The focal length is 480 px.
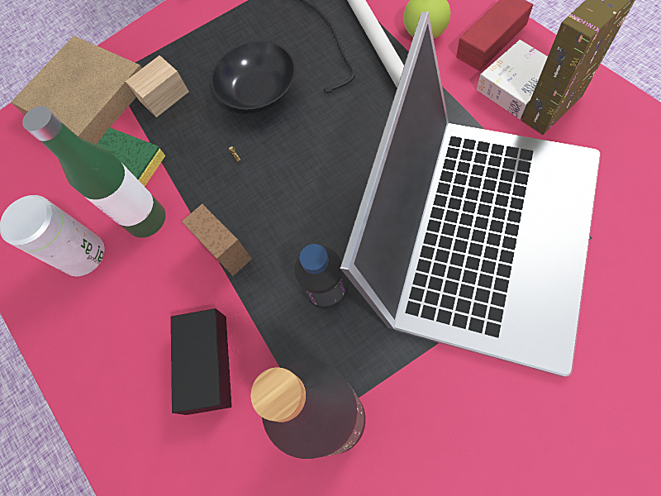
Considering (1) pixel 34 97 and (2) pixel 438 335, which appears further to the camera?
(1) pixel 34 97

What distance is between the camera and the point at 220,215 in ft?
2.223

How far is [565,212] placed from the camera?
606 millimetres

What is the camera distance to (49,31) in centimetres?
175.6

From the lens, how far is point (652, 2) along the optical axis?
4.873 ft

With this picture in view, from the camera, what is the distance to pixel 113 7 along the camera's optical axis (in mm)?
1764

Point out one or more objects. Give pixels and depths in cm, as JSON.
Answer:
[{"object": "sponge", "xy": [133, 153], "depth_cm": 70.4}, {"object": "box", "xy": [82, 88], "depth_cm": 75.1}]

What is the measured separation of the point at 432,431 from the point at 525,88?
468mm

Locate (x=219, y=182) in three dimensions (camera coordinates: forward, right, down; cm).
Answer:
(69.9, -16.2, -9.6)

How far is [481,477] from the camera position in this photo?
51.7 centimetres

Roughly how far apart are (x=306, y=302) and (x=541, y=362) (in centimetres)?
28.5

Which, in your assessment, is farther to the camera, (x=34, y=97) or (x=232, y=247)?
(x=34, y=97)

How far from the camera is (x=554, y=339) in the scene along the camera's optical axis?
0.550 metres

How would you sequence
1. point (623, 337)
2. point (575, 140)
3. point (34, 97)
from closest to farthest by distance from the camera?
1. point (623, 337)
2. point (575, 140)
3. point (34, 97)

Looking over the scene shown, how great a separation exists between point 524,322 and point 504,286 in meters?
0.048

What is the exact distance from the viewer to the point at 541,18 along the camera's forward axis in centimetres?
151.1

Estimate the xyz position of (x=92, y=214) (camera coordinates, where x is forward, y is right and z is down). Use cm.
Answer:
(70.4, -35.0, -4.9)

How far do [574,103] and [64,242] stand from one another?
70.9cm
